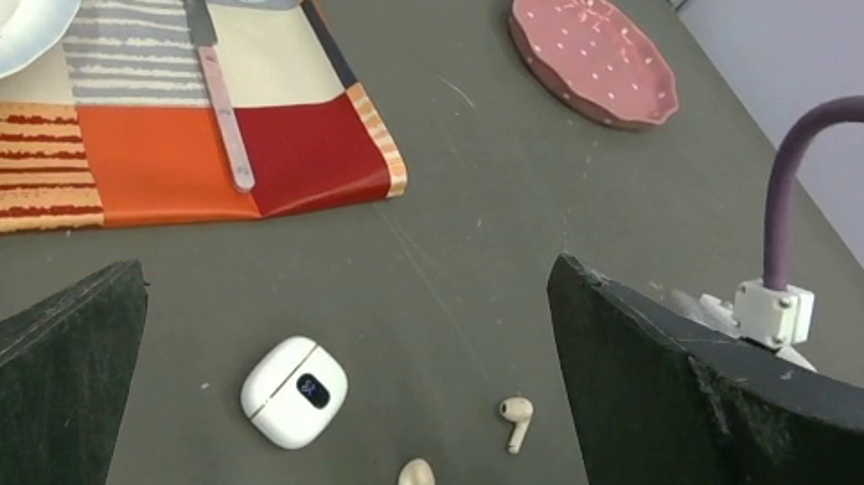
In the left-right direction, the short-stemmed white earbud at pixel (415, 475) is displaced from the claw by four centimetres right.
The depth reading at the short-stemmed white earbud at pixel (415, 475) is thirty-six centimetres.
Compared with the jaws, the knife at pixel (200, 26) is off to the left.
